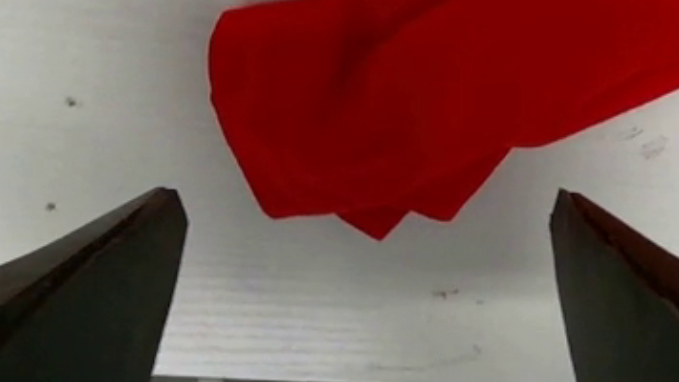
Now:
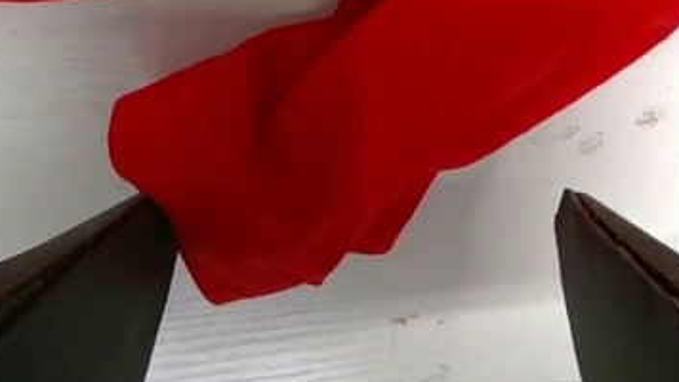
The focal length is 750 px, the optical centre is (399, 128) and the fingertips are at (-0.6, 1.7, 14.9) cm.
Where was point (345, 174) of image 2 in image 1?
[417, 134]
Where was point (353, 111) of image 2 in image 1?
[436, 74]
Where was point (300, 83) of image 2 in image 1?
[393, 39]
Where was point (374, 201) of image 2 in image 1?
[439, 165]
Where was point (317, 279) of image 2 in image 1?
[377, 232]
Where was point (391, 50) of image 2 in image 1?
[482, 22]
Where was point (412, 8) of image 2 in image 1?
out of view
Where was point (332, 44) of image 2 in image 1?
[430, 8]
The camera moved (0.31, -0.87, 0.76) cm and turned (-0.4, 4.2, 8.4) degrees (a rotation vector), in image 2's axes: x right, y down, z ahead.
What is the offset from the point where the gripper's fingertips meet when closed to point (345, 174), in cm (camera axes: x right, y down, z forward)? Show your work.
Match in image 1: (417, 134)
Lens distortion: small
Corrected for the turn = (417, 134) rotated by (0.4, -4.2, -8.4) degrees = (362, 130)
Shift in y = 130 − 174 = -44 px
Pixels from centre = 130 − 128 = 2 px
Depth = (focal length × move down − pixels from centre × move ahead) ÷ shift = (750 × (-0.87) − 2 × 0.76) ÷ (-44) = (-652.5 − 1.52) ÷ (-44) = -654.02 ÷ (-44) = 14.9 cm
Right of the camera = (x − centre x) × depth ÷ focal length = (345 − 399) × 14.9 ÷ 750 = -1.1 cm
Down from the camera = (y − centre y) × depth ÷ focal length = (174 − 128) × 14.9 ÷ 750 = 0.9 cm
From the fingertips = (right, down, depth) − fingertips = (-1.1, 0.9, 14.9) − (-0.6, 1.7, 14.9) = (-0.5, -0.8, 0.0) cm
Between the fingers? maybe
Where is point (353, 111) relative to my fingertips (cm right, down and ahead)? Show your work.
Match in image 1: (436, 74)
Lens distortion: small
Corrected for the turn = (436, 74) rotated by (0.4, -4.2, -8.4) degrees = (373, 68)
Shift in y = 68 − 111 = -43 px
Pixels from centre = 68 − 128 = -60 px
Depth = (focal length × move down − pixels from centre × move ahead) ÷ shift = (750 × (-0.87) − (-60) × 0.76) ÷ (-43) = (-652.5 − (-45.6)) ÷ (-43) = -606.9 ÷ (-43) = 14.1 cm
Right of the camera = (x − centre x) × depth ÷ focal length = (353 − 399) × 14.1 ÷ 750 = -0.9 cm
Down from the camera = (y − centre y) × depth ÷ focal length = (111 − 128) × 14.1 ÷ 750 = -0.3 cm
From the fingertips = (right, down, depth) − fingertips = (-0.9, -0.3, 14.1) − (-0.6, 1.7, 14.9) = (-0.3, -2.0, -0.8) cm
Between the fingers? no
